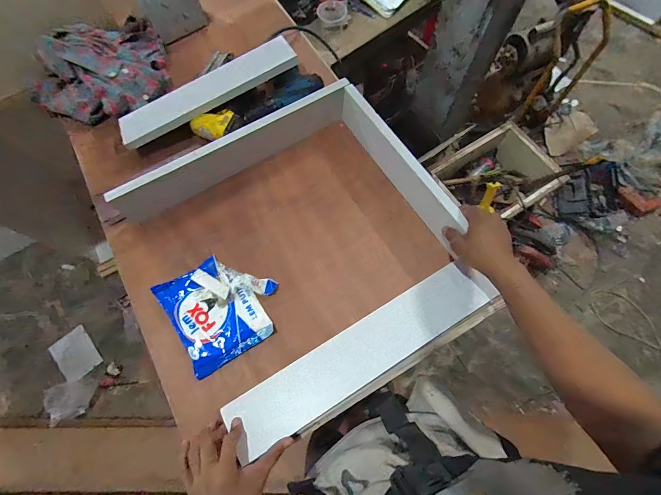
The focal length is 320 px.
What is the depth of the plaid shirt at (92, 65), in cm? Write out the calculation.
Opposite edges: (30, 87), (171, 87)
Real span ~ 30.7 cm
Span in the image = 171 - 30 = 141 px
Distance from the camera = focal length * real span / span in the image = 320 * 30.7 / 141 = 69.7 cm
